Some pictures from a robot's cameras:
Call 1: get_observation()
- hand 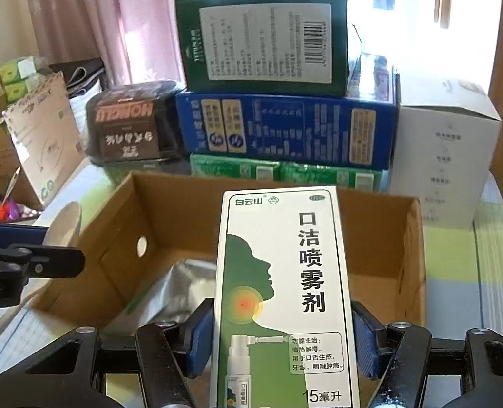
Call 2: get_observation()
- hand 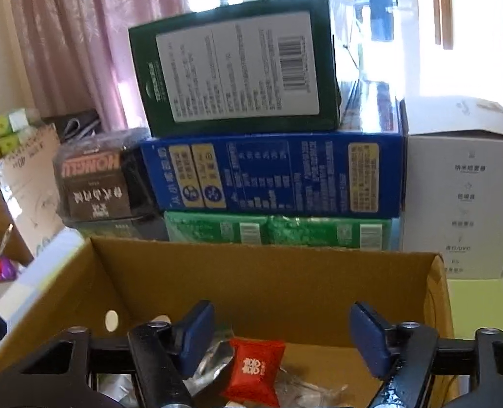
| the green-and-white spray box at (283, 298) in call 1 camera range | 12.6 centimeters. |
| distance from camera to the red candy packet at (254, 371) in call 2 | 26.0 centimeters. |
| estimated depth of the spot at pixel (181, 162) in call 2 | 36.8 centimeters. |
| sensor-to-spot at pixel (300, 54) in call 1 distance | 35.6 centimeters. |
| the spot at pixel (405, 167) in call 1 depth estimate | 40.7 centimeters. |
